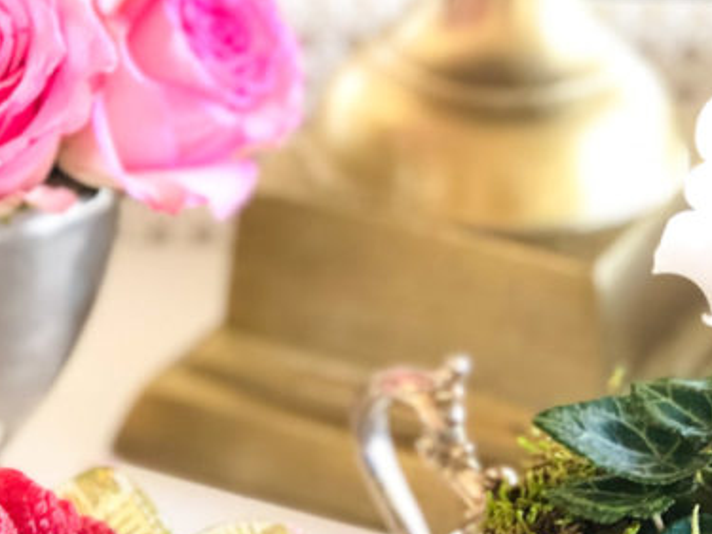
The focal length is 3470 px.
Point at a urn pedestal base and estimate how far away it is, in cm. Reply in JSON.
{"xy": [407, 310], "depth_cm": 83.4}
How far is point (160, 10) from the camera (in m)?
0.758
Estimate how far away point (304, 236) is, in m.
0.841
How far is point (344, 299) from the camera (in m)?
0.841
